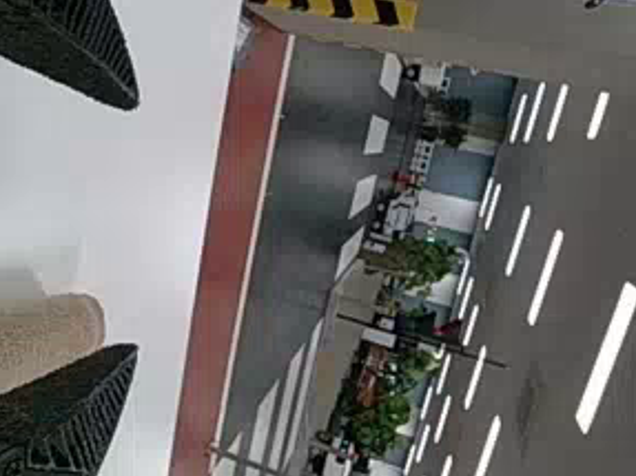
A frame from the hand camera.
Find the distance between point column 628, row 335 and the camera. approximately 3.57m
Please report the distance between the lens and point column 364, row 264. approximately 9.03m
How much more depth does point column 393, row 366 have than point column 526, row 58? approximately 11.32m
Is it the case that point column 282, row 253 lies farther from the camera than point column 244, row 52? yes
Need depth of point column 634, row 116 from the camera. approximately 4.52m
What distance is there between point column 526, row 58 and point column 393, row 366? approximately 12.18m
